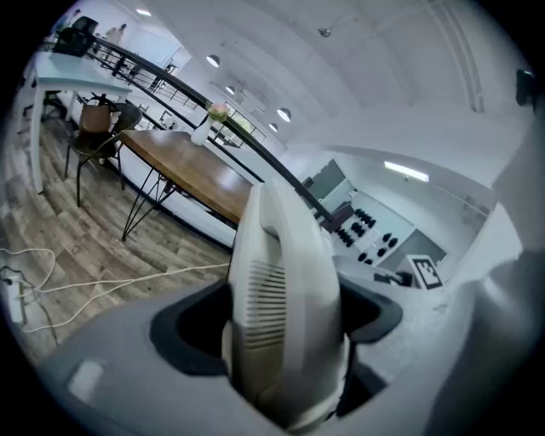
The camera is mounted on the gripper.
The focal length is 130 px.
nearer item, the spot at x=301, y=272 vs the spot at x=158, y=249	spot at x=301, y=272
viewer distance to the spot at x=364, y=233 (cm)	341
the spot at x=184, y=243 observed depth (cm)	92
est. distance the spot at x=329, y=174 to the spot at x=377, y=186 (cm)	178
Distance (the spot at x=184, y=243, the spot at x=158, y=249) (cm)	22
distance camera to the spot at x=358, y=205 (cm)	410
